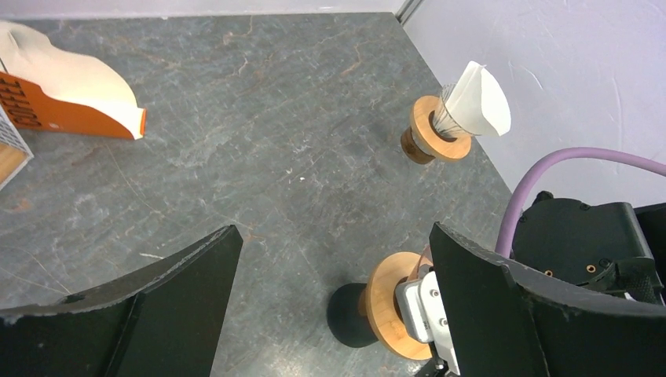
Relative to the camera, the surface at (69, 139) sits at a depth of 0.429 m.
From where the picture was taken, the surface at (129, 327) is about 0.071 m away.
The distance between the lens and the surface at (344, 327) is 0.466 m.
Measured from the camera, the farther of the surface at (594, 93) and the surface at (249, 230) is the surface at (594, 93).
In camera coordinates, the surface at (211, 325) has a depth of 0.116 m.
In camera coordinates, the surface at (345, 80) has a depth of 0.711 m.
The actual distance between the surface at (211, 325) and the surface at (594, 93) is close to 0.834 m.
